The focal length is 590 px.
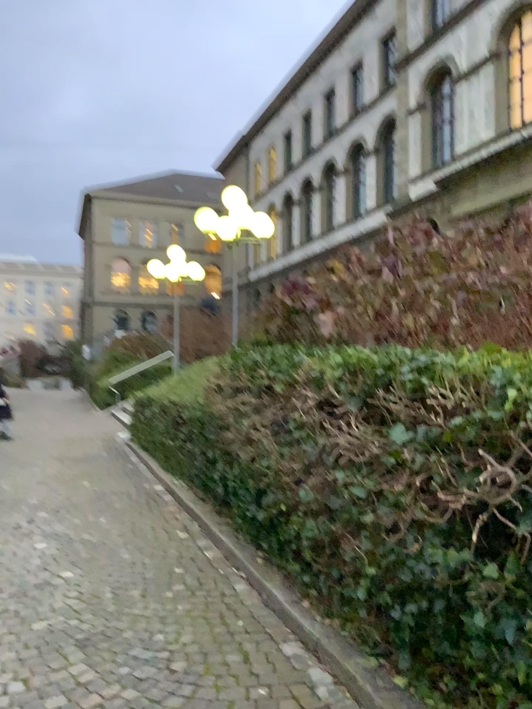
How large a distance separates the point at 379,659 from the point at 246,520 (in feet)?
5.72

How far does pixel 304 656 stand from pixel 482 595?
106cm

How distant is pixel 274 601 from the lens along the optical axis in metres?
3.59

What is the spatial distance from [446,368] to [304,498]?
118 cm

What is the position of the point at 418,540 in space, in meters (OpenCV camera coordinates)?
(0.64, 0.80, 2.43)

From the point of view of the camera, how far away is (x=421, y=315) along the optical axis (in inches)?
155

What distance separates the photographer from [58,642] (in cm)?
310

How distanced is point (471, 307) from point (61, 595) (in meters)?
3.17

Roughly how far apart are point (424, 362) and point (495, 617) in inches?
43.2

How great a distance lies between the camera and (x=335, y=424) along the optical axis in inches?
128

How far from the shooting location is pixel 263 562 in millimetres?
4043

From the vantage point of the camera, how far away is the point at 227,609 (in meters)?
3.52

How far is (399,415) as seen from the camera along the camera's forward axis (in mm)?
2711

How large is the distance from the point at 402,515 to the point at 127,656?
1.55 meters

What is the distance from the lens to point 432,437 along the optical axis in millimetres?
2486

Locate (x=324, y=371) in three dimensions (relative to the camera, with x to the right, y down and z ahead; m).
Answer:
(0.35, 0.15, 3.49)

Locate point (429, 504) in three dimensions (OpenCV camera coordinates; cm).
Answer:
(70, 67, 251)

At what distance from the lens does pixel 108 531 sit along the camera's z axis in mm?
4852
